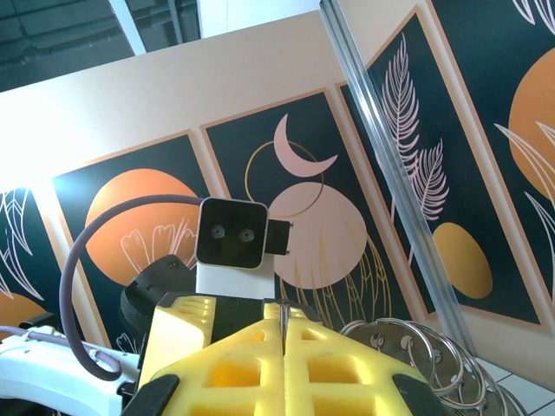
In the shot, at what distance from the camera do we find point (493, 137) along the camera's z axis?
0.560m

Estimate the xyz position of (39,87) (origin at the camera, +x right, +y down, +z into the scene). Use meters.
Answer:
(-0.517, -0.271, 0.737)

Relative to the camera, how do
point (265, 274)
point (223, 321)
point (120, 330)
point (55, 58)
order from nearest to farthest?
point (223, 321)
point (265, 274)
point (120, 330)
point (55, 58)

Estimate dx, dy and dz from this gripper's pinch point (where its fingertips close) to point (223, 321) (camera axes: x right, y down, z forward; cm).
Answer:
(-3.3, 3.0, 10.5)

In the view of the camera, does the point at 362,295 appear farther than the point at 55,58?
No

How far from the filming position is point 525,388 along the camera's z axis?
2.067 feet

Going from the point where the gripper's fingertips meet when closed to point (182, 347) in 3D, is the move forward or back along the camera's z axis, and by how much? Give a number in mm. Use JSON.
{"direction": "forward", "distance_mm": 35}

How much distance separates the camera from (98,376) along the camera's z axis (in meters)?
0.288

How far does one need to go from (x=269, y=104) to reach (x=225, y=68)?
131mm

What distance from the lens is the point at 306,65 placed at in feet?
2.769

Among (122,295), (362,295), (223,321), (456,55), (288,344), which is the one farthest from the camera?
(362,295)

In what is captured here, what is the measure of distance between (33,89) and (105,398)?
28.56 inches

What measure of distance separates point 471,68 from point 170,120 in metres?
0.605

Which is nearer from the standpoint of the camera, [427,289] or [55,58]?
[427,289]

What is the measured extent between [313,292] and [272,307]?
2.126ft

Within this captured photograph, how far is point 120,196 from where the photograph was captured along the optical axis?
0.750 metres

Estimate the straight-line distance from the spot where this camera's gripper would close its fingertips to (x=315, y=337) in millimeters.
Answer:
16

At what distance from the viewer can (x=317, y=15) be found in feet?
2.808

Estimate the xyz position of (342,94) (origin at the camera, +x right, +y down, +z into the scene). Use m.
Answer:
(0.162, -0.294, 0.854)

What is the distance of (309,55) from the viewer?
84.6 cm

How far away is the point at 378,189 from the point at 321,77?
31.2 cm

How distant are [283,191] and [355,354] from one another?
0.747 metres

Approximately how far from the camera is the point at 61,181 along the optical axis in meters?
0.731

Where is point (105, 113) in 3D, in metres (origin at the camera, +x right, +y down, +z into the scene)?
(-0.382, -0.217, 0.756)

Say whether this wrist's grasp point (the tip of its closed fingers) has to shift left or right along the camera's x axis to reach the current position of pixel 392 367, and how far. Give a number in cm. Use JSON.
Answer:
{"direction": "right", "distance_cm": 2.0}

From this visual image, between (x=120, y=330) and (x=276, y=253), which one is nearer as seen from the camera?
(x=276, y=253)

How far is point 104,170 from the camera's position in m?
0.748
